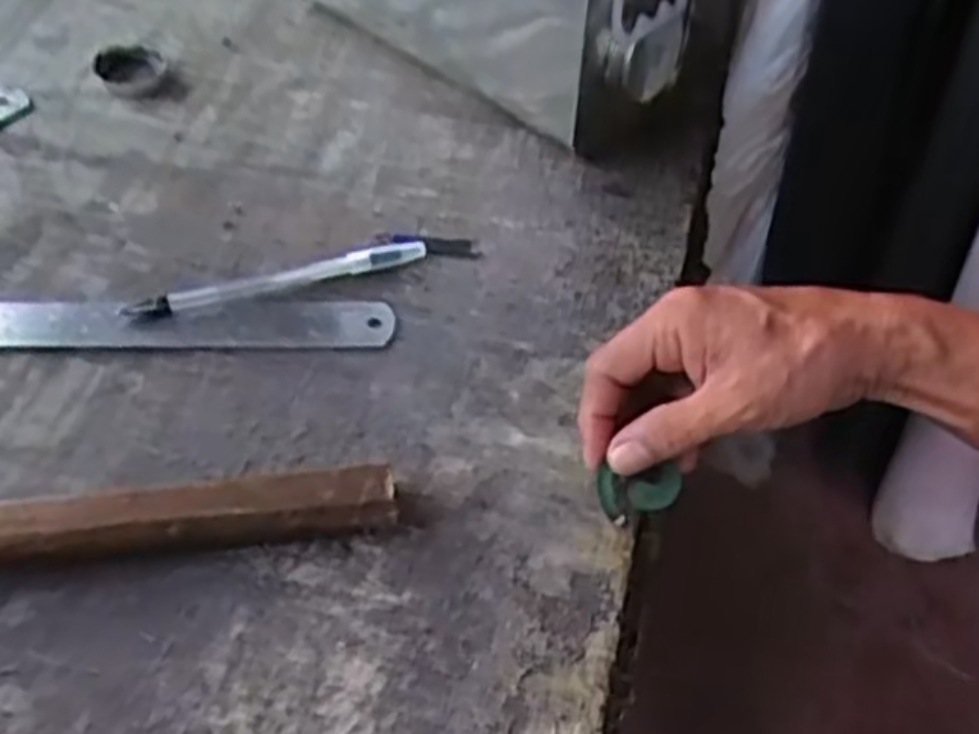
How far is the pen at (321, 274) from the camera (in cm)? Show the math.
Opposite edges: (122, 309), (469, 242)
Real size across the line of sight ≈ 17.7 cm
Size in the image = √((469 - 122)² + (309 - 242)²) = 353 px
Focal length ≈ 1000 px
Distance from the camera = focal length · real size / size in the image = 1000 · 17.7 / 353 = 50.1 cm
